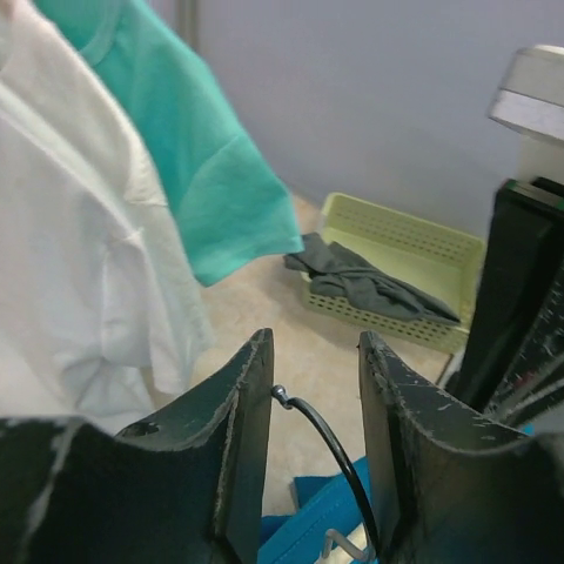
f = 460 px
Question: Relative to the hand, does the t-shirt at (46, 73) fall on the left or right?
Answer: Looks like left.

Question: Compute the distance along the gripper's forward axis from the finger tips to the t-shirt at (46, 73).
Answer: Approximately 23.8 cm.

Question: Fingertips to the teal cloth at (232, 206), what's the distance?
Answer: I estimate 29.6 cm.

